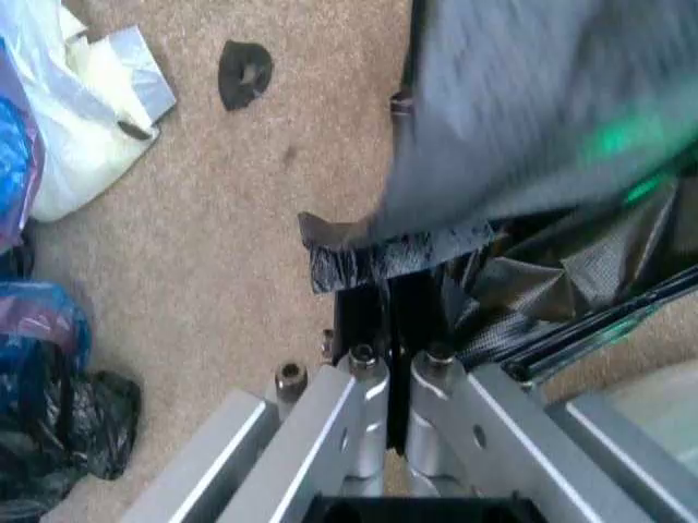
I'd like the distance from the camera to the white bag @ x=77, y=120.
12.6 in
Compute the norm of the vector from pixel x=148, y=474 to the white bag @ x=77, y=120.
10.1 in
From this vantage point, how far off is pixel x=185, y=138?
15.0 in
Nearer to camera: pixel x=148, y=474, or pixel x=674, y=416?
Pixel x=674, y=416
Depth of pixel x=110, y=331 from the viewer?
14.0 in
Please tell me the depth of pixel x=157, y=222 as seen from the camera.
14.6 in
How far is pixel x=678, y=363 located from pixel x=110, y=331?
21.2 in
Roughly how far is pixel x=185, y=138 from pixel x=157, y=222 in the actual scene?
2.9 in
